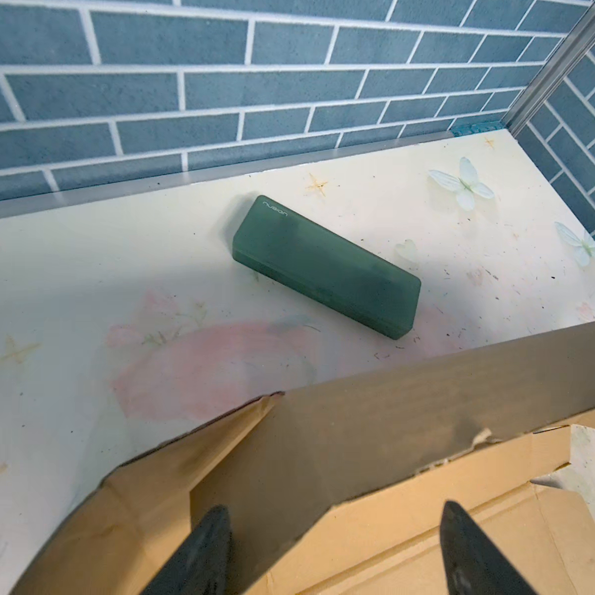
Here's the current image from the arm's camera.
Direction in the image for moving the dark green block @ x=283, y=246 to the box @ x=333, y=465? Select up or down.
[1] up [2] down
[2]
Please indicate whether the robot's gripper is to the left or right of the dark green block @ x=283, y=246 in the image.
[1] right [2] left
[1]
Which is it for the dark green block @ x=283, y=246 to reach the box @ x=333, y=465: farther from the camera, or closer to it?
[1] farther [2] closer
[2]
